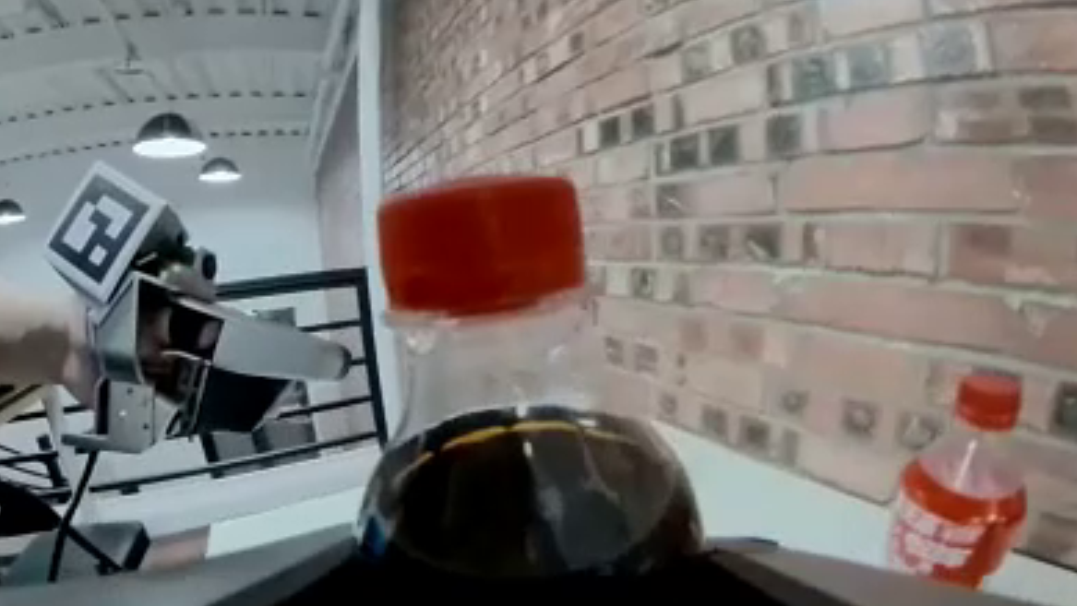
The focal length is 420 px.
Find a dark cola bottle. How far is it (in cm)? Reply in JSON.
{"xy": [530, 527], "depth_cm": 7.5}
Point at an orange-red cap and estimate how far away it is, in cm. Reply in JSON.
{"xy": [469, 244], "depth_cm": 7.1}
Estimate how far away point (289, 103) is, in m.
4.01
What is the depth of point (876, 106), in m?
0.32
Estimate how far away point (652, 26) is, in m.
0.52
